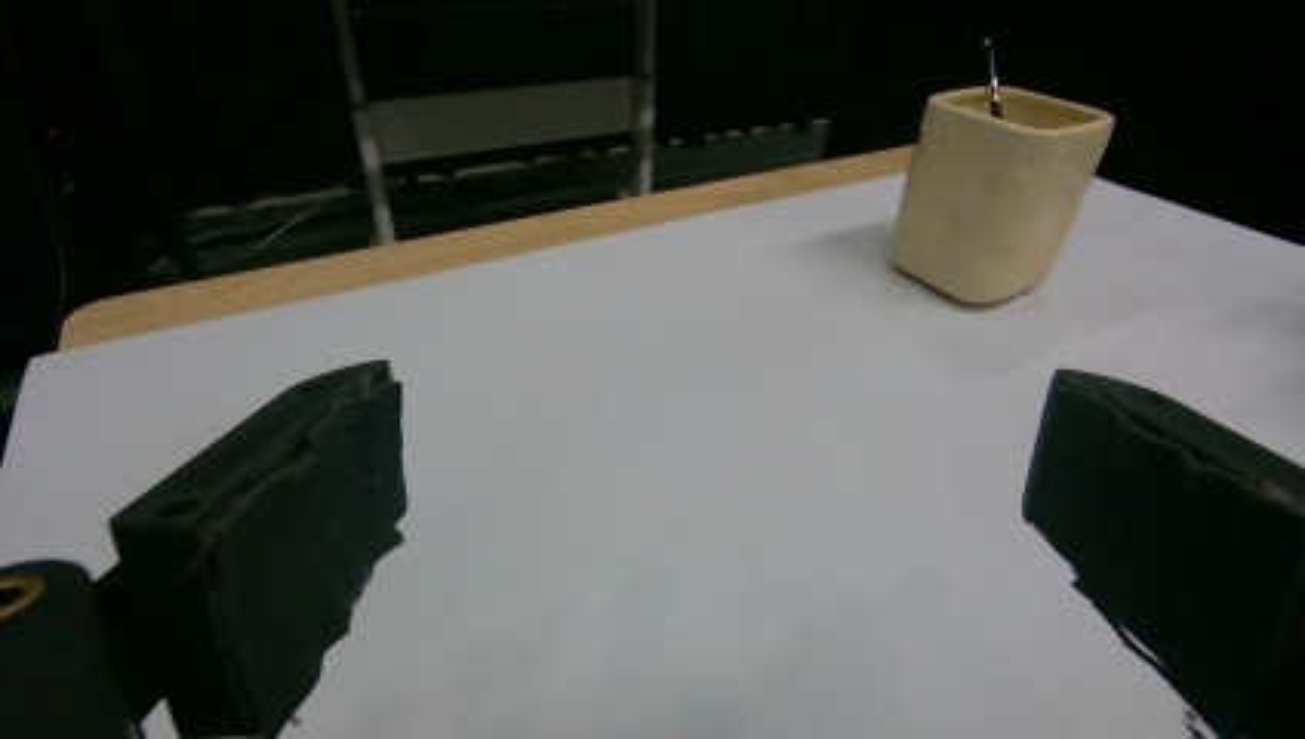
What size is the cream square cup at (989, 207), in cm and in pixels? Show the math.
Real size ~ 14.0 cm
Endpoints: (958, 301), (1027, 93)
Size in pixels = sqrt((1027 - 958)**2 + (301 - 93)**2) = 219 px
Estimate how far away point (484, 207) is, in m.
2.024
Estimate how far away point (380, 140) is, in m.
1.622
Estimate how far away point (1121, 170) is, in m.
0.988
